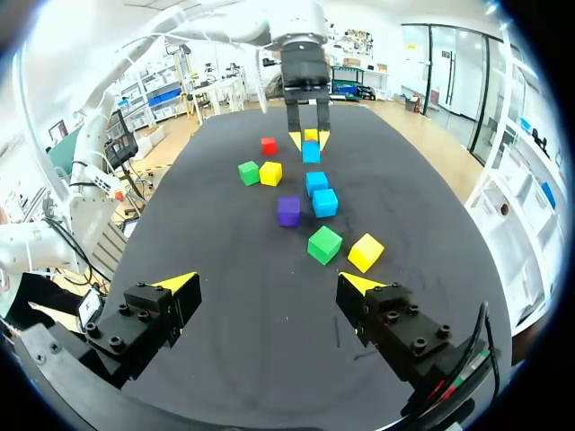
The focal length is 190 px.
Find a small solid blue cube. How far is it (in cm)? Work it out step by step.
Pixel: (324, 202)
Edge pixels: (323, 189), (327, 217)
Span in the image = √((327 - 323)² + (217 - 189)²) = 28 px
Real span ≈ 4.1 cm
Depth = focal length × real span / span in the image = 190 × 4.1 / 28 = 27.8 cm
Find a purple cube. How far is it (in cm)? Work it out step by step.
Pixel: (288, 206)
Edge pixels: (288, 197), (288, 226)
Span in the image = 226 - 197 = 29 px
Real span ≈ 4.2 cm
Depth = focal length × real span / span in the image = 190 × 4.2 / 29 = 27.5 cm
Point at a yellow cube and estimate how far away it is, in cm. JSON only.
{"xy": [366, 251], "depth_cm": 19.6}
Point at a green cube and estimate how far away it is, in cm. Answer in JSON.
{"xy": [324, 244], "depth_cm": 21.1}
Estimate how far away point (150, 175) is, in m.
1.88
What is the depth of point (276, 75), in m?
3.19
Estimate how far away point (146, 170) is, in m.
2.02
